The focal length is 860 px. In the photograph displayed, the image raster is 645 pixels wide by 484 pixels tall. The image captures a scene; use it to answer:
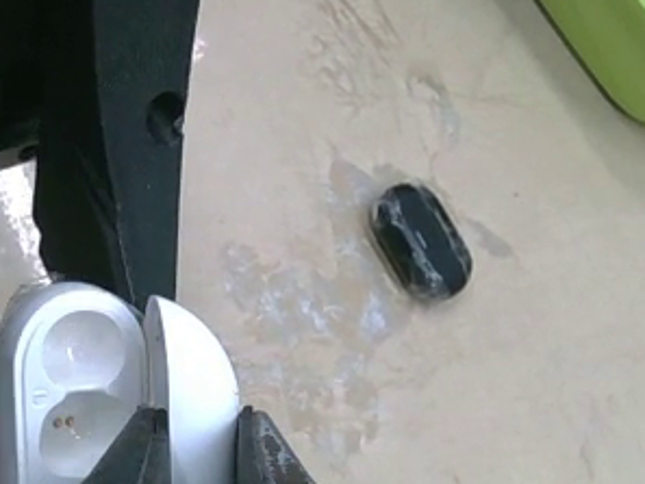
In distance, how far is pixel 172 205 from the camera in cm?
15.6

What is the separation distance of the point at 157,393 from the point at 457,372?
347 mm

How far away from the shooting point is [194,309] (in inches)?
16.87

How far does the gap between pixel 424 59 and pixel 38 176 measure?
38.6 cm

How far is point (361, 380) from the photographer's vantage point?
1.467 ft

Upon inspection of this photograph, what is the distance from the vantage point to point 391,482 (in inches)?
17.11

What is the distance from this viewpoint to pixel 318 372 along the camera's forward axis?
0.441 meters

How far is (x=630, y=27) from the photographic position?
509 millimetres

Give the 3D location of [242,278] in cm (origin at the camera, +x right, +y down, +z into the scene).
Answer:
(-4.2, 2.0, 44.3)

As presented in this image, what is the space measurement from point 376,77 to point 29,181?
211mm

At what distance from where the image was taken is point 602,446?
0.485 m

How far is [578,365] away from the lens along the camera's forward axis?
19.54 inches

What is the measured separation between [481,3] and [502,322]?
20.4 cm

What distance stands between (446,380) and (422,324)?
1.29 inches

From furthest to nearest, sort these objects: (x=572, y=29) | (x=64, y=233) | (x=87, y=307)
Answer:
(x=572, y=29) → (x=64, y=233) → (x=87, y=307)

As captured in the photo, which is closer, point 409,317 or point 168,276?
point 168,276

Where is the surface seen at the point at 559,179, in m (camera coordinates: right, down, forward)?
(0.139, -0.036, 0.535)

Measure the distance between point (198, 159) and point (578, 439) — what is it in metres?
0.258

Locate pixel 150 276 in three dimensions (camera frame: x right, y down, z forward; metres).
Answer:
(-0.032, 0.007, 0.157)

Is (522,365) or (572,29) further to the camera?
(572,29)

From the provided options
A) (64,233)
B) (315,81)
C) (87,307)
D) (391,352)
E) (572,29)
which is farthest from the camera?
(572,29)

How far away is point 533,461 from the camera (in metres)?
0.467

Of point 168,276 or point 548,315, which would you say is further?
point 548,315
